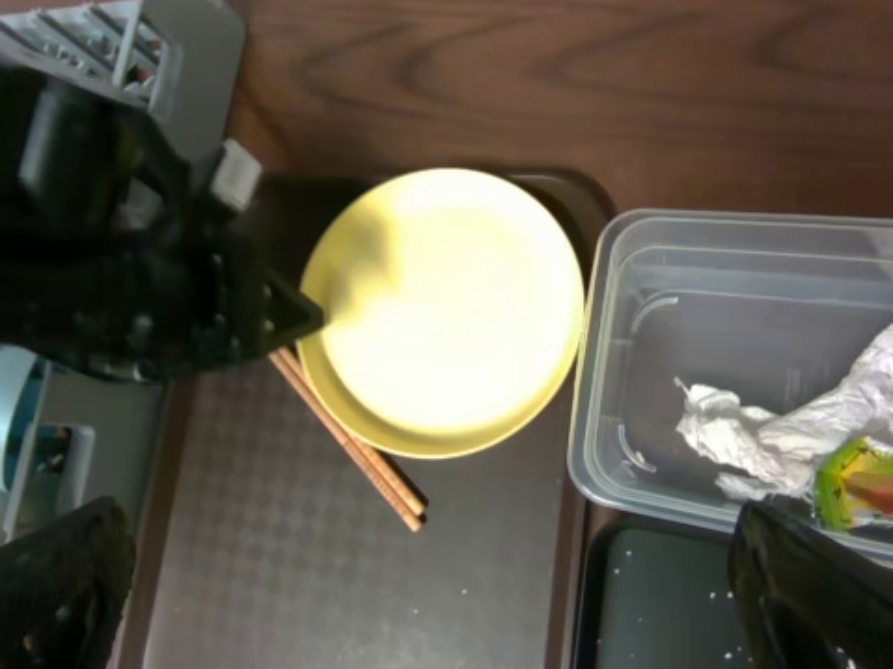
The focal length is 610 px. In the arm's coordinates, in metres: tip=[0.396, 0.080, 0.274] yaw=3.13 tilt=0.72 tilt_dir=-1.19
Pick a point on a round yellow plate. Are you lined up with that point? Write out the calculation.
Round yellow plate: at (442, 276)
Spot straight below the gripper: (576, 497)
Error right in the picture ≈ -0.080 m
Error up in the picture ≈ 0.140 m
Picture right, in the arm's axes = (cos(yaw), sin(yaw)) = (cos(3.13), sin(3.13)) = (-1.000, 0.012)
Picture up, in the arm's axes = (-sin(yaw), cos(yaw)) = (-0.012, -1.000)
Move = error right · picture right + error up · picture up = -0.080 · (-1.000, 0.012) + 0.140 · (-0.012, -1.000) = (0.078, -0.141) m
New position = tip + move = (0.396, 0.080) + (0.078, -0.141) = (0.474, -0.061) m
Distance to move = √(0.078² + (-0.141)²) = 0.161 m
Lined up (within 0.02 m)? 0.161 ≥ 0.02, so no
